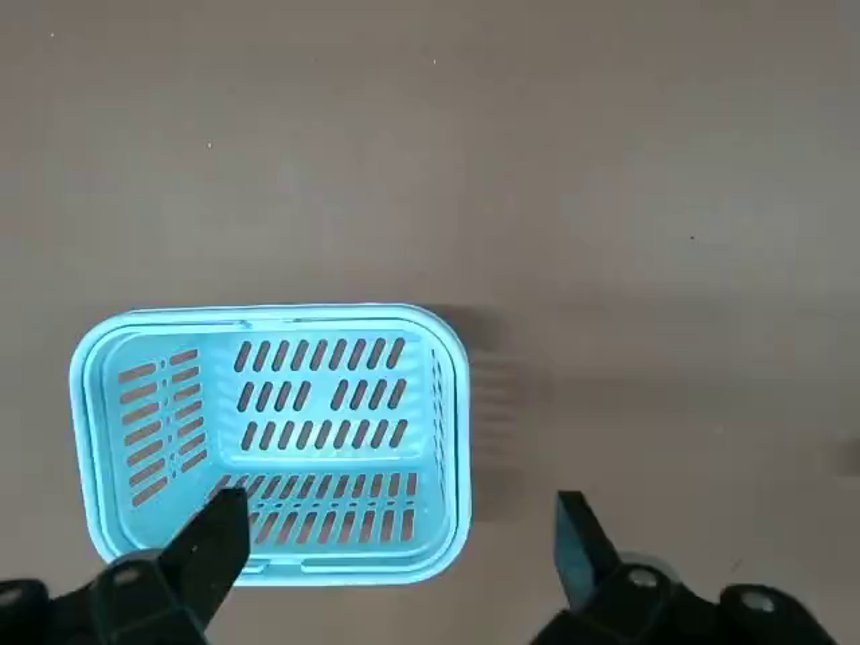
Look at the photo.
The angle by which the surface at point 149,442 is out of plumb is 5°.
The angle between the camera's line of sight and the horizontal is 83°.
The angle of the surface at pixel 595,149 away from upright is 90°.
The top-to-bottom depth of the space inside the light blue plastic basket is 17.9 centimetres.
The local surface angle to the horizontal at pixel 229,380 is 5°.
